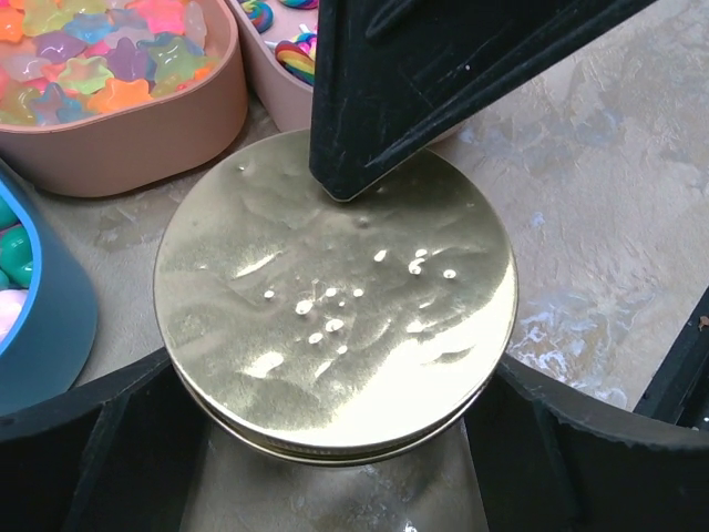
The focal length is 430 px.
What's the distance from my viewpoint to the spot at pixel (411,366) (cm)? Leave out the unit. 8.6
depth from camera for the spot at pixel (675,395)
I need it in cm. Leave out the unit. 15.8
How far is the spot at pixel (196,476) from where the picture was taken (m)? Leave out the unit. 0.133
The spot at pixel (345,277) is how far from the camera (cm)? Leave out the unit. 9.4
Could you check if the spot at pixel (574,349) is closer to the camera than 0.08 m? no
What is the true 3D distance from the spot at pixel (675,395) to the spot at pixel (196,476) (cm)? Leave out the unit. 17.0
